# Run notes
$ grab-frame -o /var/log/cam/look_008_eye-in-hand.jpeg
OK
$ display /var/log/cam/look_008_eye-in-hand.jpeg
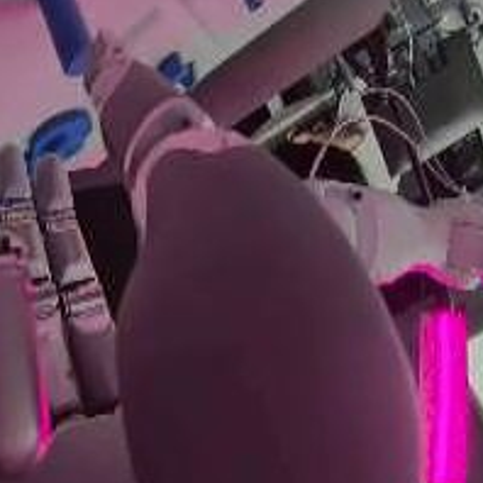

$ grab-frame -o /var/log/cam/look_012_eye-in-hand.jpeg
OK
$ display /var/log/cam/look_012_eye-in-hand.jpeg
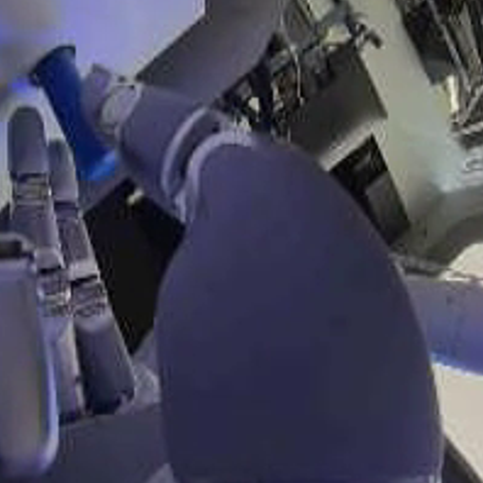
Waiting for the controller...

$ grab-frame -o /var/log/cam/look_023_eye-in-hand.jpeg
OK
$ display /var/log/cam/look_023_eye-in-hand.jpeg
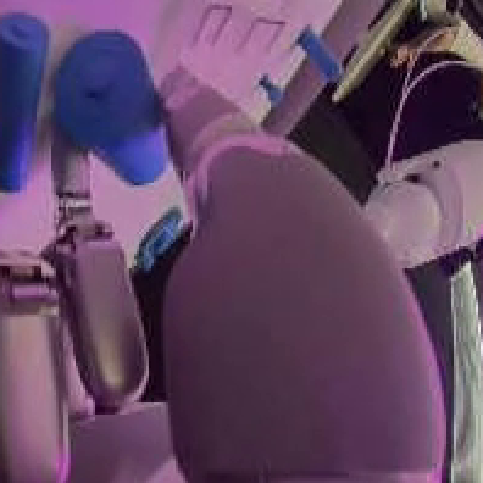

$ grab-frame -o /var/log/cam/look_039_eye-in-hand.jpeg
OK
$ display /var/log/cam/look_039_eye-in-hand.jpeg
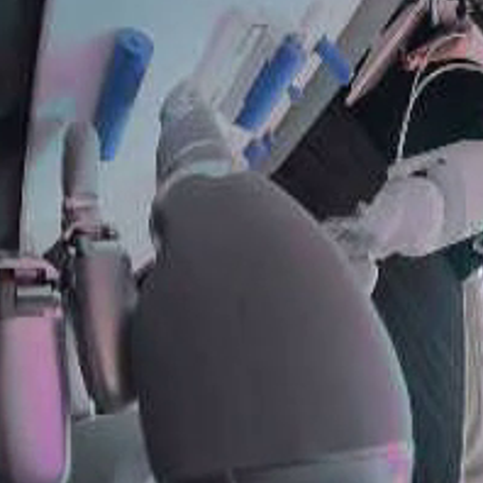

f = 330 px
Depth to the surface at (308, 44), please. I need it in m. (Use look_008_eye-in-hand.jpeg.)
0.506

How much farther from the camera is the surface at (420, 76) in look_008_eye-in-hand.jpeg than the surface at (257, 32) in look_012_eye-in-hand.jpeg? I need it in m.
1.059

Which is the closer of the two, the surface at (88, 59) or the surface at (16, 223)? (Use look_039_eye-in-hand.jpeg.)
surface at (88, 59)

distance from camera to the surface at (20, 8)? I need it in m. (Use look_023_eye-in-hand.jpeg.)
0.065

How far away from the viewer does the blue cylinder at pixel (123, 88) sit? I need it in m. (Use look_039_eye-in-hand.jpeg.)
0.113

